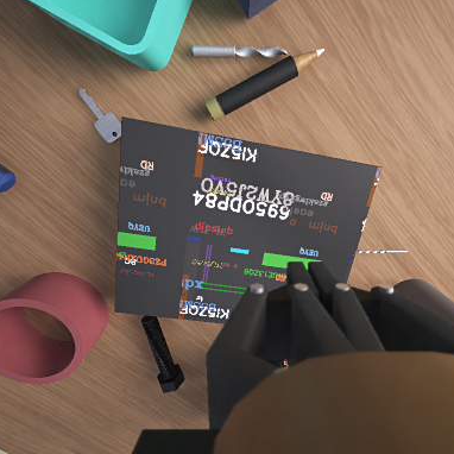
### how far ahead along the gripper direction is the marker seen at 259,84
Approx. 11.9 centimetres

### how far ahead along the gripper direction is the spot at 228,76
Approx. 13.3 centimetres

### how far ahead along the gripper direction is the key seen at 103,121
Approx. 12.6 centimetres

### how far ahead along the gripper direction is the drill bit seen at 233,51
Approx. 12.3 centimetres

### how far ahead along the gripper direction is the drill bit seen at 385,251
Approx. 15.9 centimetres

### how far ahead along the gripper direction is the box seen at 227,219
Approx. 11.3 centimetres

